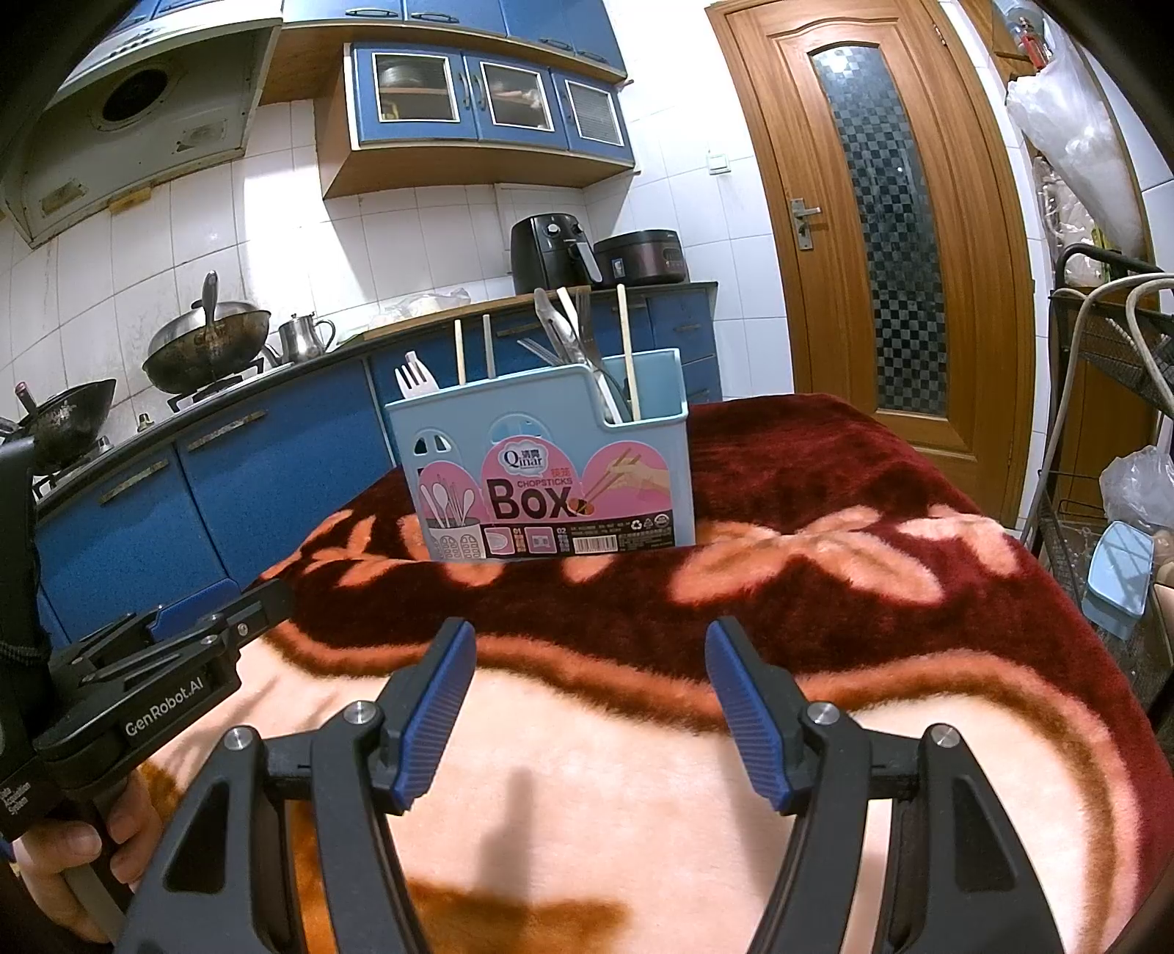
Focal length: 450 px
further back: the wok at 218,349 or the white plastic fork	the wok
the light blue utensil box at 519,461 depth value	10 inches
the light blue utensil box at 519,461 grasp width	4 inches
